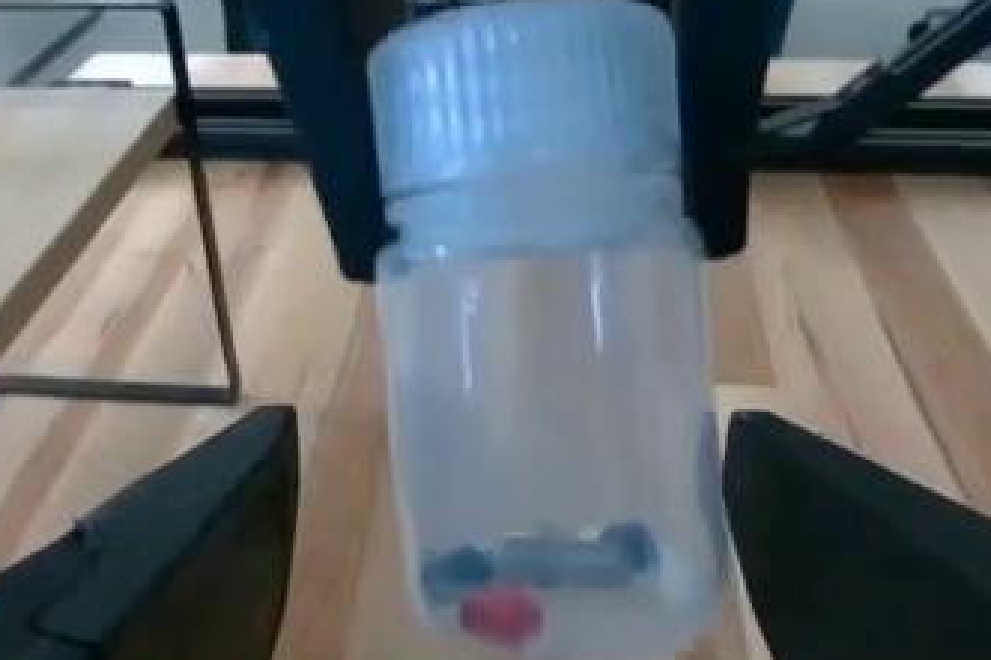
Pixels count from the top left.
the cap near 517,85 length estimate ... 3.0cm
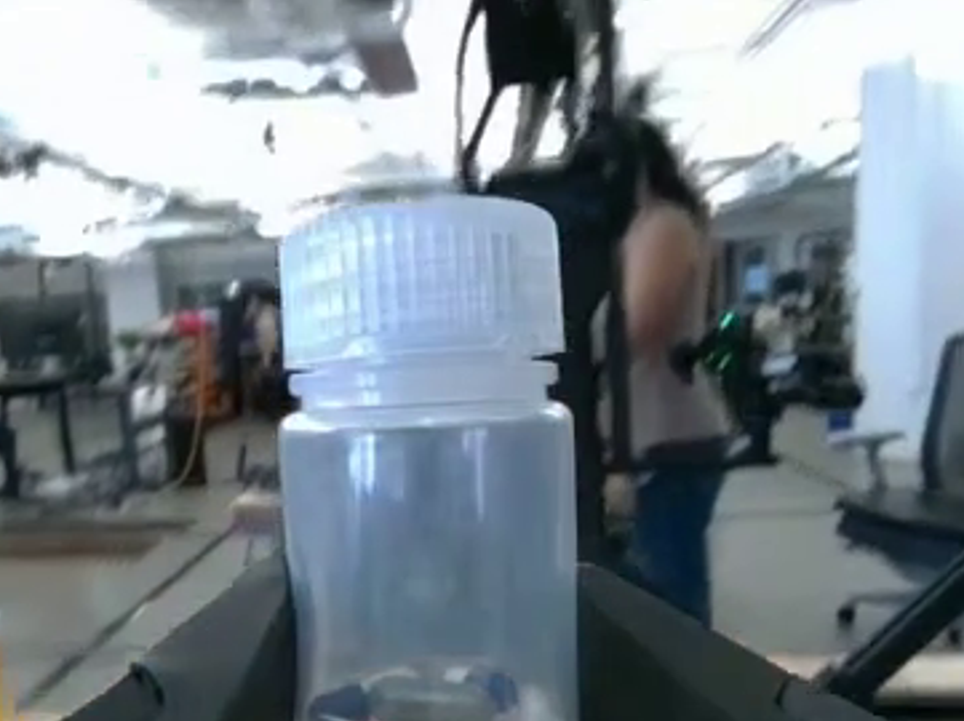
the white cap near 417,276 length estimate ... 3.2cm
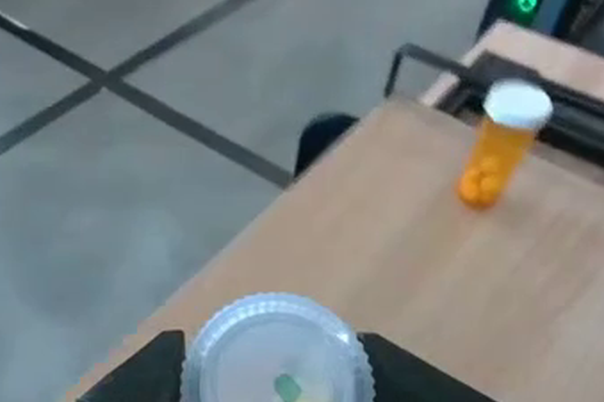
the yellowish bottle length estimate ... 6.5cm
